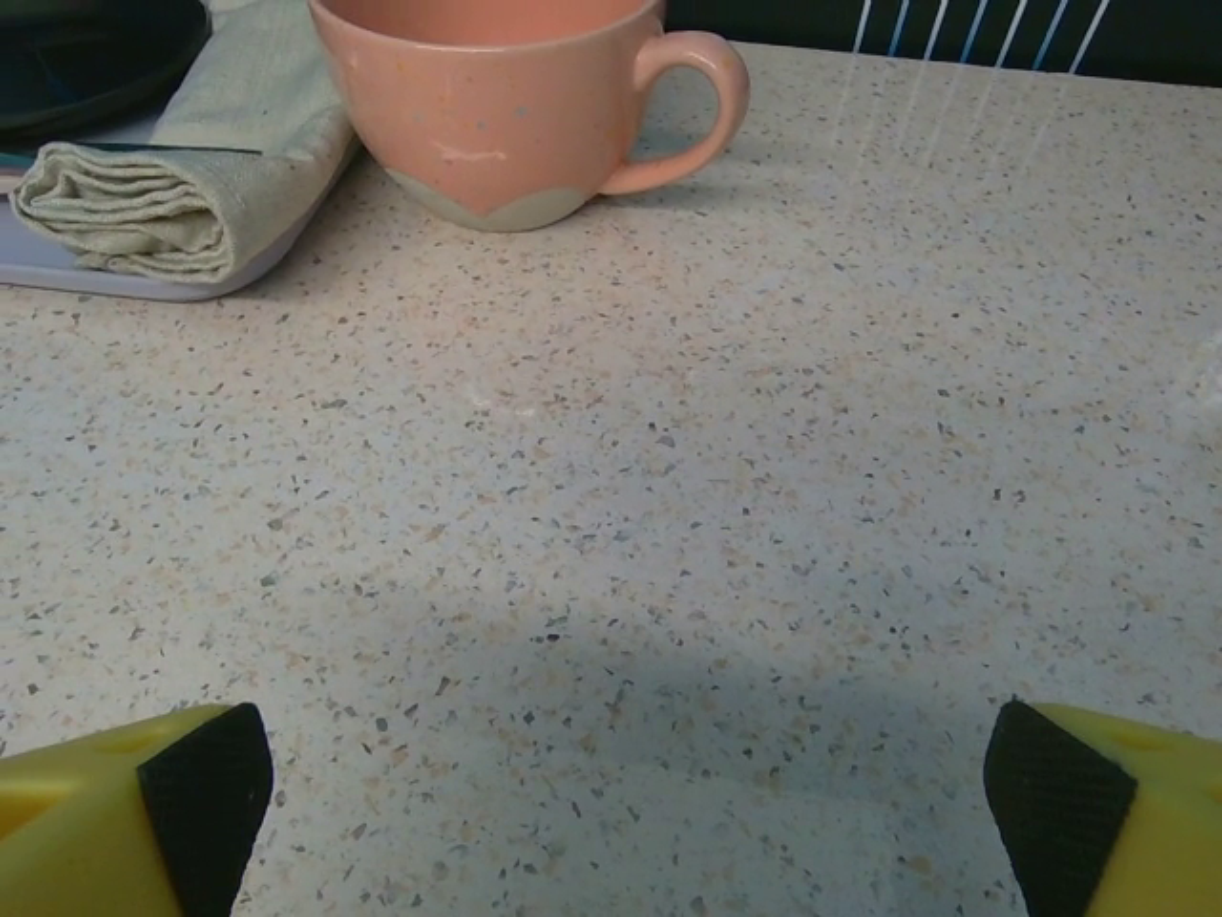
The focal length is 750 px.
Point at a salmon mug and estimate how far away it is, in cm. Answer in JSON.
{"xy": [506, 96], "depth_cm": 21.6}
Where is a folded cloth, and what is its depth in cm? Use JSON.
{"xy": [172, 182], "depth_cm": 21.2}
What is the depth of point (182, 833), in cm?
7.7
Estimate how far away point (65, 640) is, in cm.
17.8
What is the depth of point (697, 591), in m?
0.189
